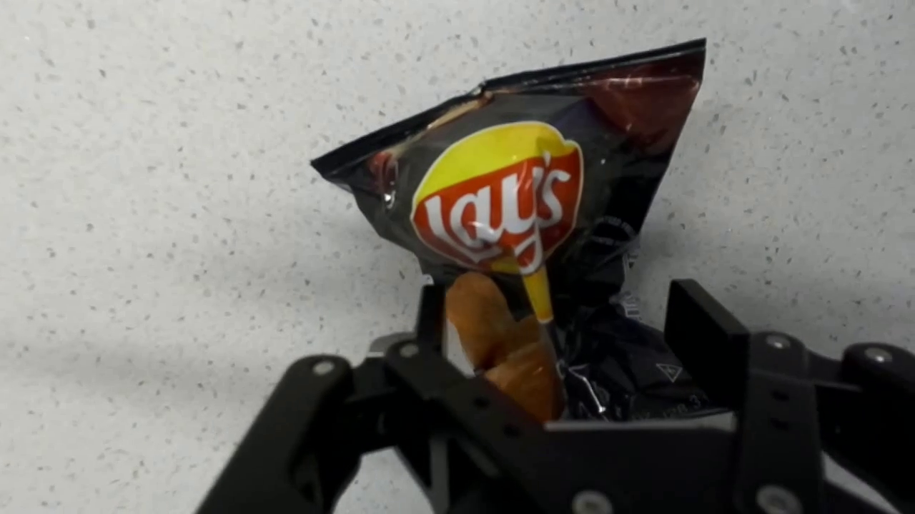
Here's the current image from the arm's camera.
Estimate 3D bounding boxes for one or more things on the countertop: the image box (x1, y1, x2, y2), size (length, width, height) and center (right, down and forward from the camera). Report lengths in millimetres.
black chip bag: [312, 40, 708, 420]; [117, 109, 72]; [17, -5, 174] mm

